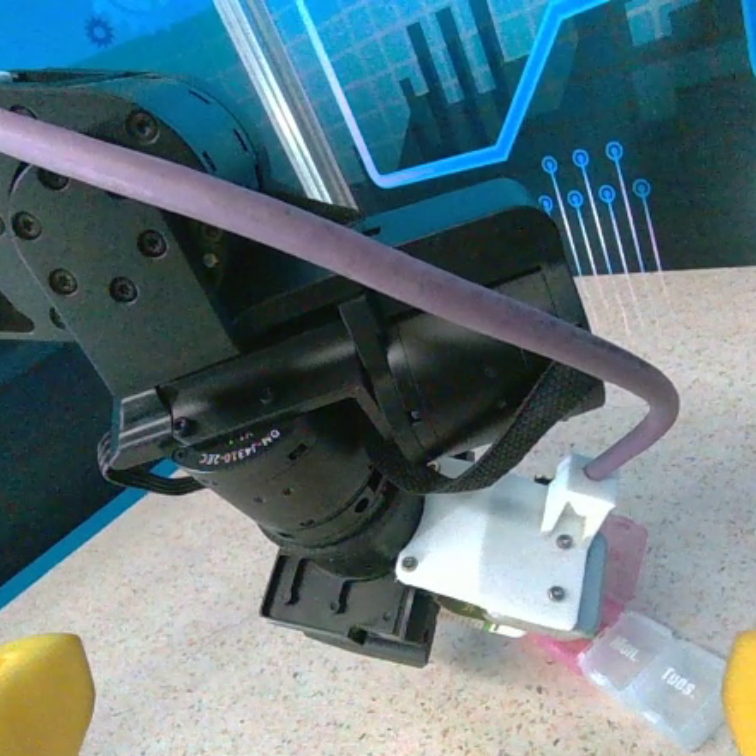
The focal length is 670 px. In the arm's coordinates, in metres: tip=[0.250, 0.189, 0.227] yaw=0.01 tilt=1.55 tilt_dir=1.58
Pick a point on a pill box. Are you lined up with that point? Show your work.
Pill box: pixel (650, 660)
Going straight down, the gripper lands: below the picture
Offset right in the picture ~ 0.040 m
Offset up in the picture ~ 0.148 m
Picture right, in the arm's axes = (cos(yaw), sin(yaw)) = (cos(0.01), sin(0.01)) = (1.000, 0.010)
Picture up, in the arm's axes = (-sin(yaw), cos(yaw)) = (-0.010, 1.000)
Move = offset right * picture right + offset up * picture up = 0.040 * (1.000, 0.010) + 0.148 * (-0.010, 1.000) = (0.039, 0.148) m
New position = tip + move = (0.250, 0.189) + (0.039, 0.148) = (0.289, 0.337) m
Length of the move = sqrt(0.039**2 + 0.148**2) = 0.153 m
Lined up (within 0.02 m)? 0.153 >= 0.02, so no
